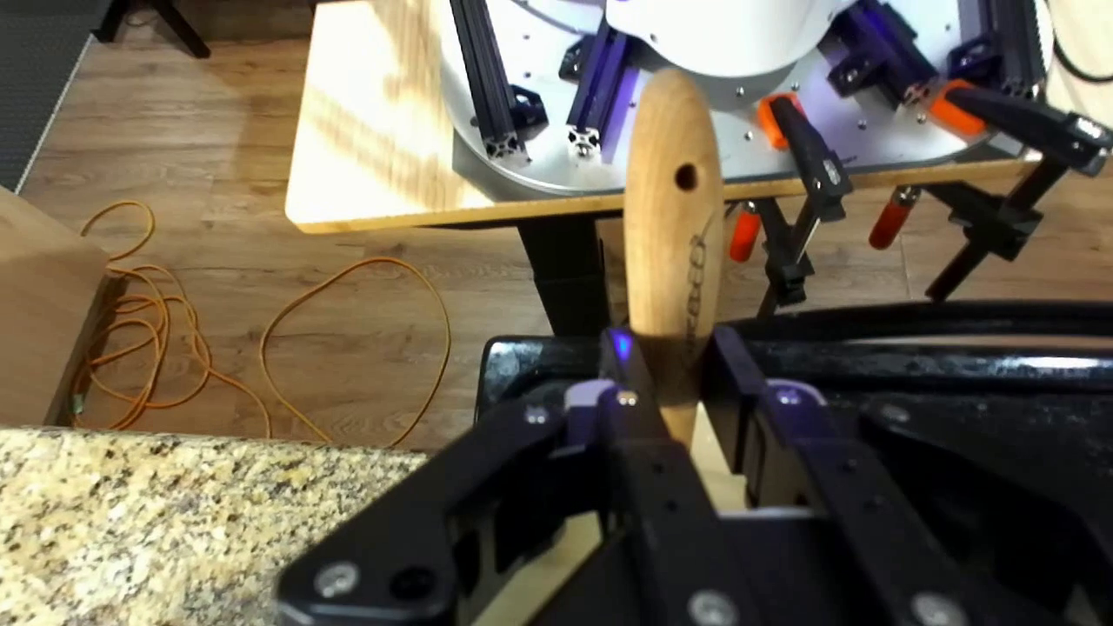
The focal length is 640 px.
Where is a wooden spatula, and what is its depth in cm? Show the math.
Pixel: (674, 176)
Edges: (626, 258), (723, 258)
Size in the image = 723 - 626 = 97 px
True size ≈ 2.4 cm
Distance from the camera = focal length * true size / size in the image = 640 * 2.4 / 97 = 15.8 cm
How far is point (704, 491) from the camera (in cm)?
9.3
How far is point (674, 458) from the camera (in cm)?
10.1
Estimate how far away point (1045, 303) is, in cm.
43.8
